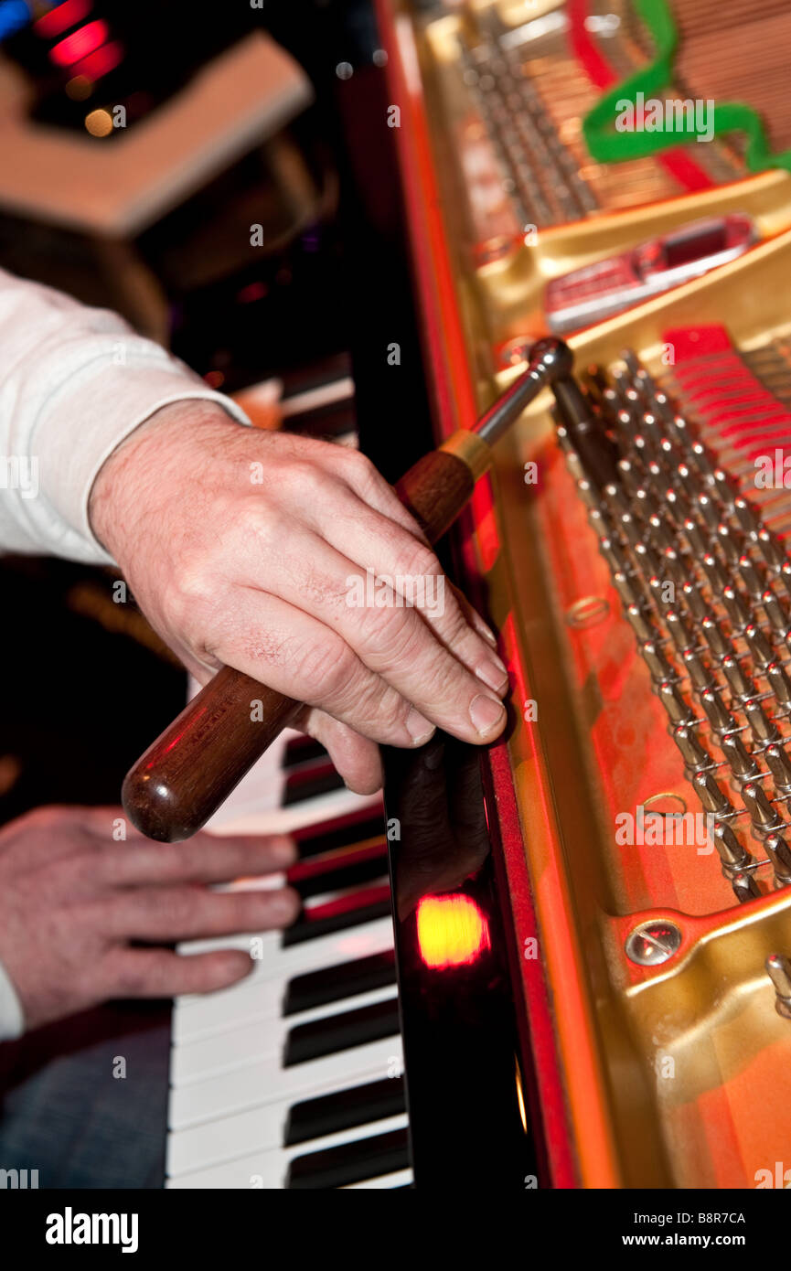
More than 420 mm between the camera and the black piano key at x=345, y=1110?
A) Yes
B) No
A)

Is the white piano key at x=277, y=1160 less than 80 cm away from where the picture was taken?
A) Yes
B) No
B)

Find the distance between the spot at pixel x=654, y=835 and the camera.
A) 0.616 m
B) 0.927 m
B)

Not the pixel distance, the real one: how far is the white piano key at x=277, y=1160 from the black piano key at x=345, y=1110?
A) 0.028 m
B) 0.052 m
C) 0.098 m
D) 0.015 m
B)

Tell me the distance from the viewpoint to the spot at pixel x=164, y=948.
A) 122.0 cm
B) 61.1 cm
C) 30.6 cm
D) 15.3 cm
A)

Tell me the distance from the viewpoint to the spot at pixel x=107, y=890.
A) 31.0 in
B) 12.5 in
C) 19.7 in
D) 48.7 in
D)

